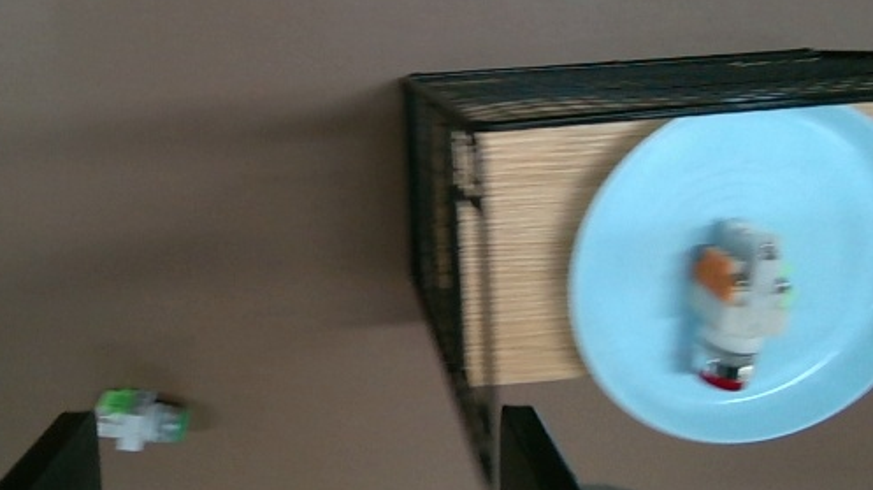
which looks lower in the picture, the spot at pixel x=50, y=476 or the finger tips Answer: the spot at pixel x=50, y=476
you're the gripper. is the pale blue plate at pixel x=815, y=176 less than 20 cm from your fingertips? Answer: no
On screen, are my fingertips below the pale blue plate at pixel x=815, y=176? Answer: yes
